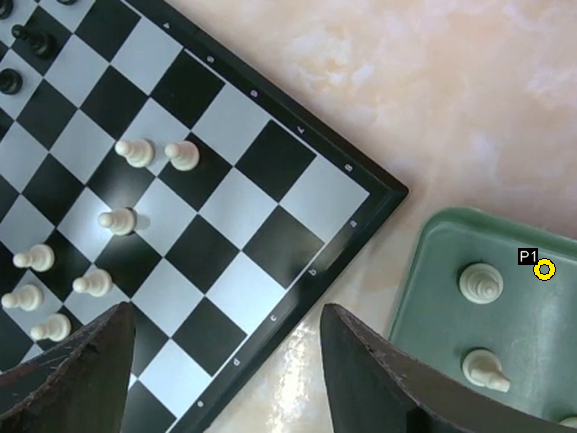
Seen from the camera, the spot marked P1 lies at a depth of 9.9 inches.
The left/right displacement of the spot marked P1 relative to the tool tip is 5.9 inches right.
